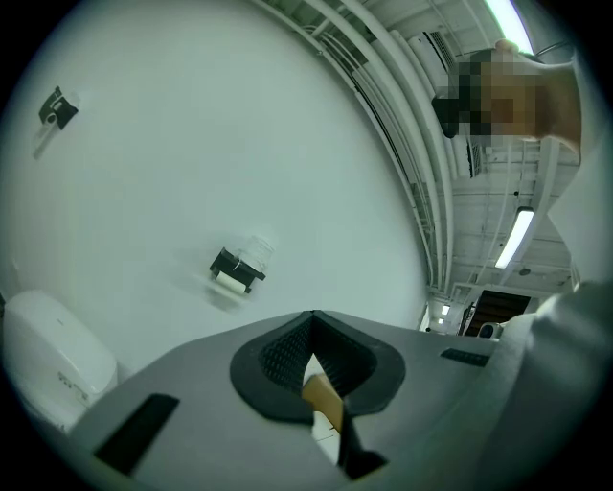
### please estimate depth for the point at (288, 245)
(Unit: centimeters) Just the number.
63.7

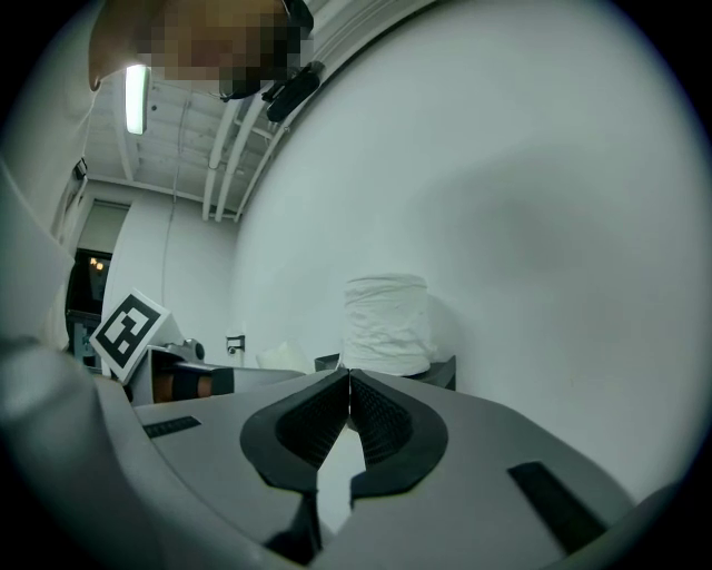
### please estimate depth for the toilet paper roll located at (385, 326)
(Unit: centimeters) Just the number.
15.1

